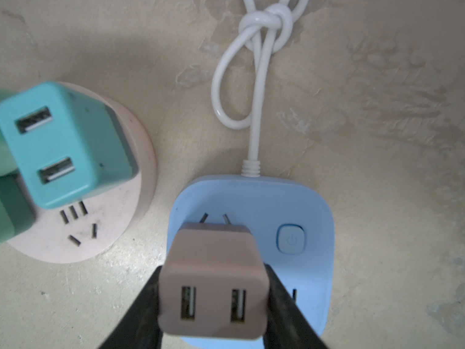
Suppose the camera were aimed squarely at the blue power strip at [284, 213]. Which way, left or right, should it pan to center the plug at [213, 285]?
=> left
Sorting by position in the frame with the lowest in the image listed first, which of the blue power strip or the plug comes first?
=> the plug
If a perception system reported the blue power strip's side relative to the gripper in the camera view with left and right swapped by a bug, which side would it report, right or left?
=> left
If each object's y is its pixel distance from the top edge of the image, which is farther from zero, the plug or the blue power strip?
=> the plug
